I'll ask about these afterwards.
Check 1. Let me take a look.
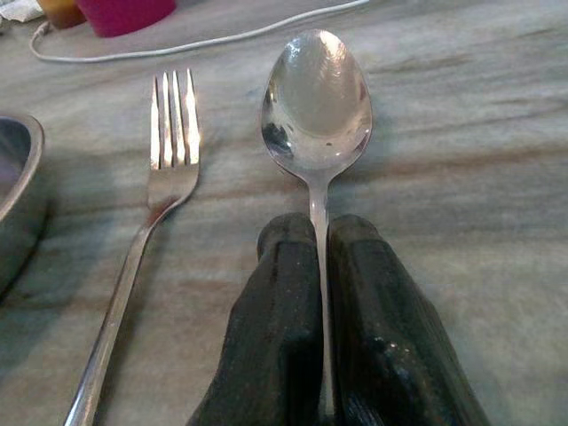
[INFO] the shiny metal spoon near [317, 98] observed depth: 131 millimetres
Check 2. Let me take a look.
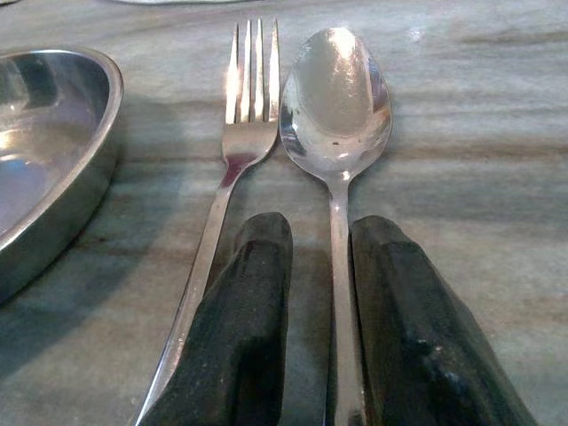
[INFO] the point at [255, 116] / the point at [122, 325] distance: 87 millimetres
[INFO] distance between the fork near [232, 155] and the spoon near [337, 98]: 45 millimetres
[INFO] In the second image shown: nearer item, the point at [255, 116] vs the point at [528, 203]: The point at [528, 203]
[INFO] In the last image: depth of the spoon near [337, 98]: 135 millimetres
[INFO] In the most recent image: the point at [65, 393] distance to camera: 89 millimetres
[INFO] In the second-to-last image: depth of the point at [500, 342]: 79 millimetres
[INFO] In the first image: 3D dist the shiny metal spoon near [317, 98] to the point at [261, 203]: 44 millimetres
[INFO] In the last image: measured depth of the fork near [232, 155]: 130 millimetres
